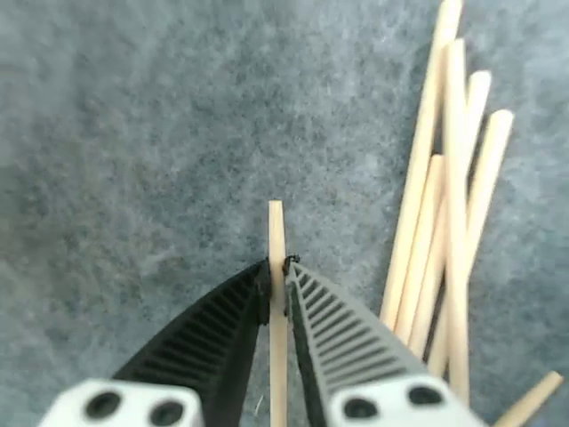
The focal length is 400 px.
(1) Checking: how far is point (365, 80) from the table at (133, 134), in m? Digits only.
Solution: 0.074
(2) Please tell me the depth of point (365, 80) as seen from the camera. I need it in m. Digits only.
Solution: 0.118
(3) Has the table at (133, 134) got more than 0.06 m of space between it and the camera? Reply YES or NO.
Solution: YES
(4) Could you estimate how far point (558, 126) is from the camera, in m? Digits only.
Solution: 0.116
